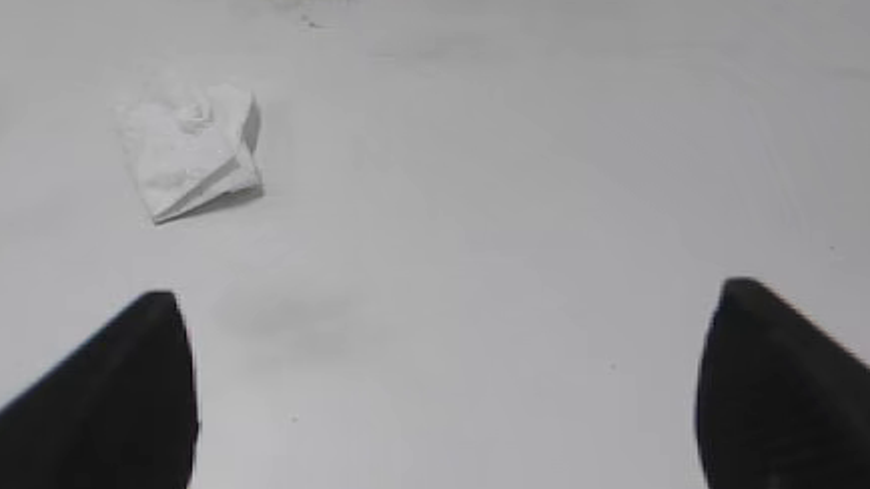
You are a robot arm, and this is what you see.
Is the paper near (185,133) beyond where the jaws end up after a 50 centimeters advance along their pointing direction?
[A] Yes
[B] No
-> B
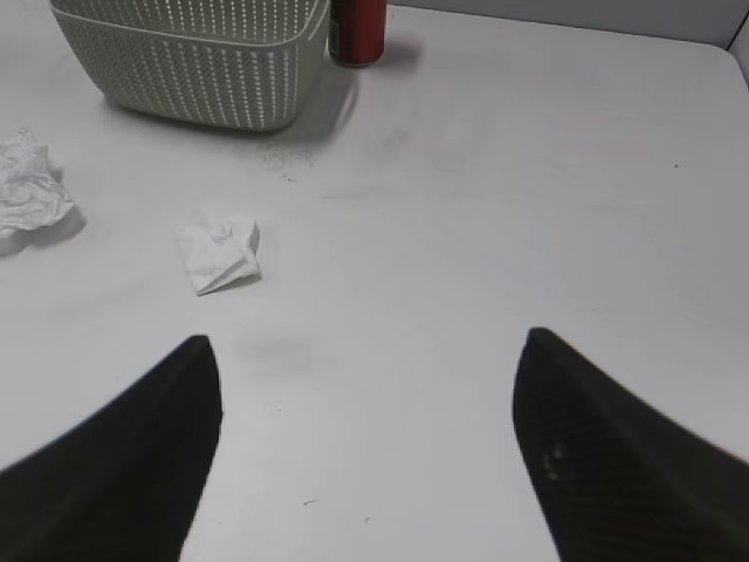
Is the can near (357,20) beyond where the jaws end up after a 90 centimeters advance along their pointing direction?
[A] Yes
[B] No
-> B
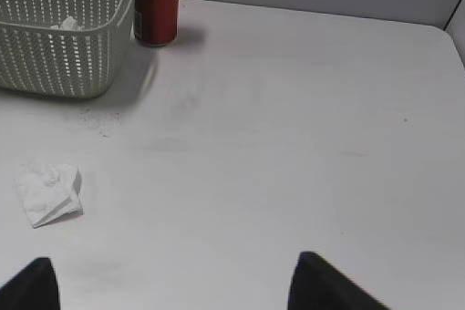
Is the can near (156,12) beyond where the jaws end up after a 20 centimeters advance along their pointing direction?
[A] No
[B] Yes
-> B
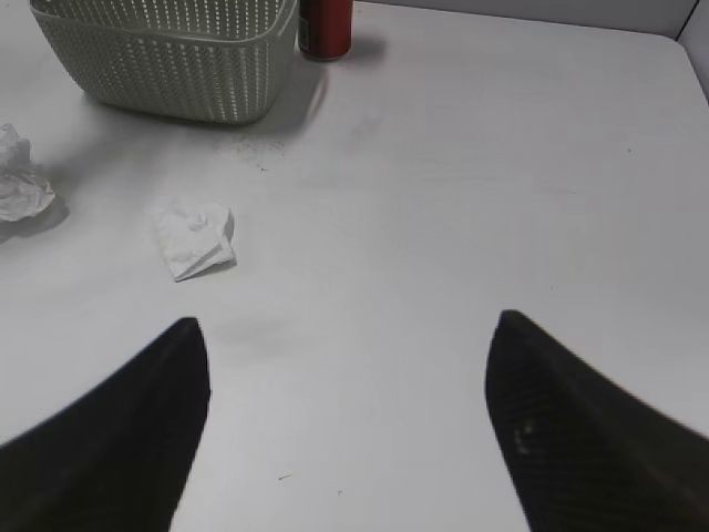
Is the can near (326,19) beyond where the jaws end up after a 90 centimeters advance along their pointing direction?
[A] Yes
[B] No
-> B
